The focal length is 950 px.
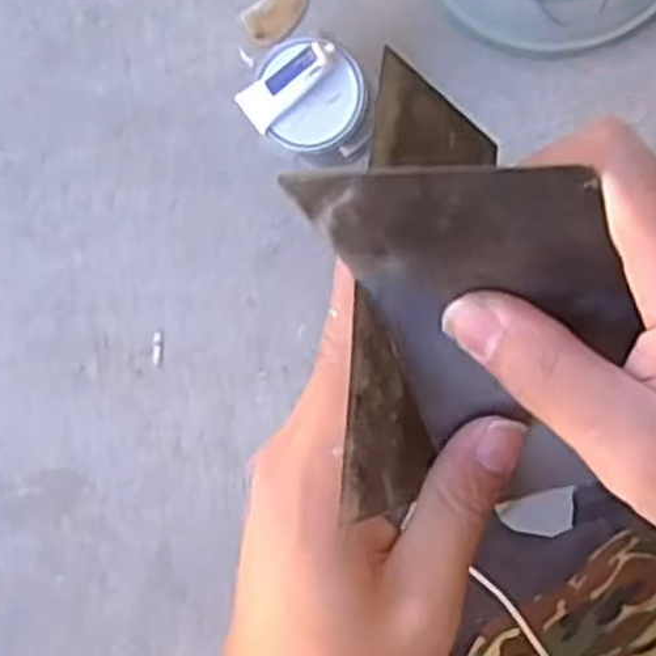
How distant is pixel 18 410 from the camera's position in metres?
1.433

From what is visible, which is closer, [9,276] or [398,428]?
[398,428]

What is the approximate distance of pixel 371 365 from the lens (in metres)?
0.263

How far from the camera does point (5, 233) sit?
4.617 ft

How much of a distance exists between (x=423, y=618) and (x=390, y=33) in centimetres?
118.6

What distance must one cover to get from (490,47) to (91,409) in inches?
30.52

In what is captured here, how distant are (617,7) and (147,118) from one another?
68.7 cm

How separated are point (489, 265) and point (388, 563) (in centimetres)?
8.9

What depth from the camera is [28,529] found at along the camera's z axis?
4.692 feet

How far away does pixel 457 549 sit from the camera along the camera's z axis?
26.7cm

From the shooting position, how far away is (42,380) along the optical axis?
1.415 m

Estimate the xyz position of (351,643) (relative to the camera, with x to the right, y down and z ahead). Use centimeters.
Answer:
(0.7, 8.6, 25.9)

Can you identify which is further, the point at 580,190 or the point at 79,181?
the point at 79,181

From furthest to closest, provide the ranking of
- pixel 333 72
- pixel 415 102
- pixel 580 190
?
pixel 333 72, pixel 415 102, pixel 580 190

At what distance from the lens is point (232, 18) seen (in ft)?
4.507

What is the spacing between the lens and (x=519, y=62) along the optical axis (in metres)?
1.306

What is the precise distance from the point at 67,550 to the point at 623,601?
111.9 cm

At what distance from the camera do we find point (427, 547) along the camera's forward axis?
0.873ft

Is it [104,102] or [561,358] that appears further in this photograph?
[104,102]

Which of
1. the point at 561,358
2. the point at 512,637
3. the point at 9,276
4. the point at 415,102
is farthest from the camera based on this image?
the point at 9,276

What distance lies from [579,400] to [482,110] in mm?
1115

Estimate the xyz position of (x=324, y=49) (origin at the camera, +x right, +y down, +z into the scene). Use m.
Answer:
(-0.005, -0.347, 1.171)

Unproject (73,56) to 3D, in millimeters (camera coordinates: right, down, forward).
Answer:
(-377, -403, 1412)
